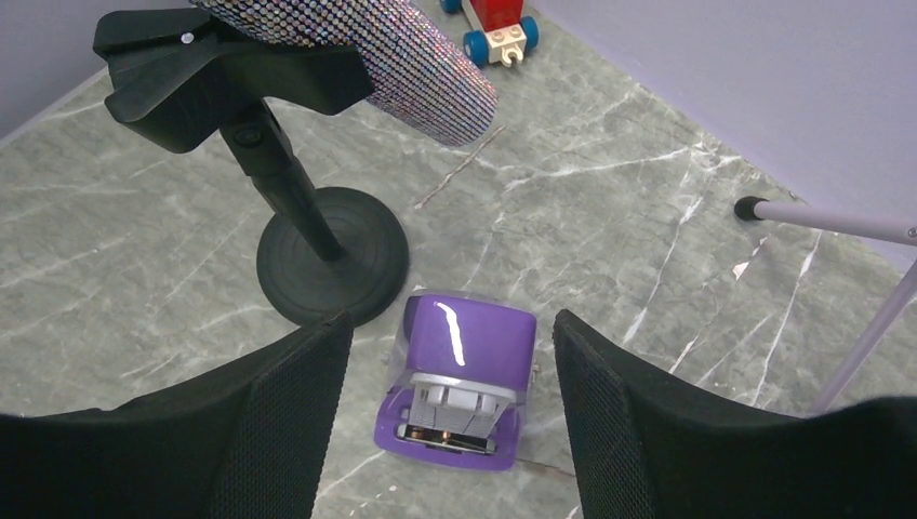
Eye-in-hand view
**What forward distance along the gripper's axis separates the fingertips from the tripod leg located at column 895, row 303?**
approximately 6.1 cm

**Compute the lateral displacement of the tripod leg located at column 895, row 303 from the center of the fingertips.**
right 23.6 cm

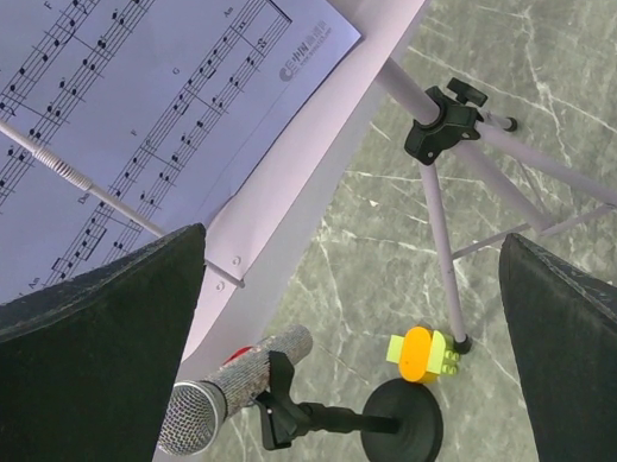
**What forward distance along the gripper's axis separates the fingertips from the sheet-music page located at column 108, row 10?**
approximately 9.1 cm

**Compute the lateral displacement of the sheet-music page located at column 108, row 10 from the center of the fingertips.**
left 9.5 cm

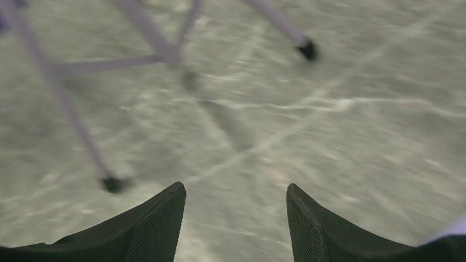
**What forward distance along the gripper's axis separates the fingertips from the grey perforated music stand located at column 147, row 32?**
approximately 21.4 cm

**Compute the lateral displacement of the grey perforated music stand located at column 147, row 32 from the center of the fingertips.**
left 10.1 cm

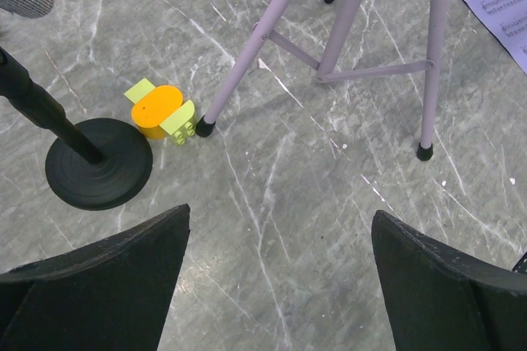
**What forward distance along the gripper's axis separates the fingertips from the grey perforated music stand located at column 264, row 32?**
approximately 19.5 cm

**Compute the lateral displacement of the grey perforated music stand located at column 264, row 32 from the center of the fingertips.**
left 2.1 cm

